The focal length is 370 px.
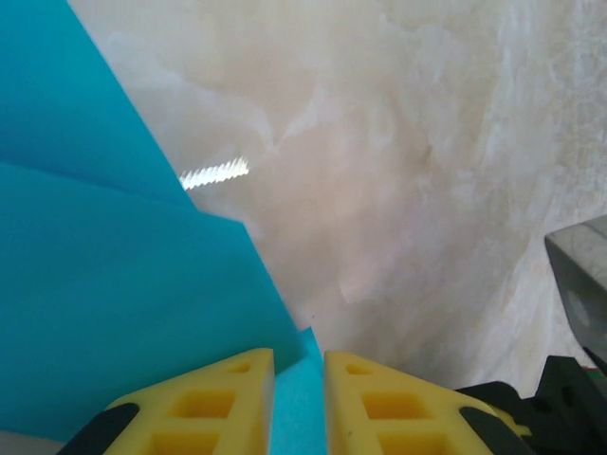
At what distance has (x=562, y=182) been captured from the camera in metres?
0.252

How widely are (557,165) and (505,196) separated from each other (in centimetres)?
7.8

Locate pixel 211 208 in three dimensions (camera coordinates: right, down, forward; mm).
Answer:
(-21, -5, 90)

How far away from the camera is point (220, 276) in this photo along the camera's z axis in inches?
3.16

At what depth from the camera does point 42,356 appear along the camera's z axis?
62 mm

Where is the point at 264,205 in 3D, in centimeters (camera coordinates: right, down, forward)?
(-0.9, -0.7, 9.9)

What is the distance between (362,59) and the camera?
0.386 feet

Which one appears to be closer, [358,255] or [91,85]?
[91,85]

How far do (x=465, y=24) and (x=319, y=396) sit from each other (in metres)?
0.156

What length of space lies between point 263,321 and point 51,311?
0.044 m

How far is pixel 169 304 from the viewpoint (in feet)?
0.241

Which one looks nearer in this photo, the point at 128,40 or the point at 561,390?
the point at 128,40

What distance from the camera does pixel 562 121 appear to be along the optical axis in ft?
0.789

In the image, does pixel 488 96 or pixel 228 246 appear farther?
pixel 488 96

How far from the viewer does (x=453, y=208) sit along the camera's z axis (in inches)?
6.39

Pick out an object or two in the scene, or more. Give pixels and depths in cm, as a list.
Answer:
- paper [114, 284]: 6.7 cm

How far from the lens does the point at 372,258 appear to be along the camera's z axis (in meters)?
0.130

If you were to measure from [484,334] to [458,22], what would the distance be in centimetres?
15.0
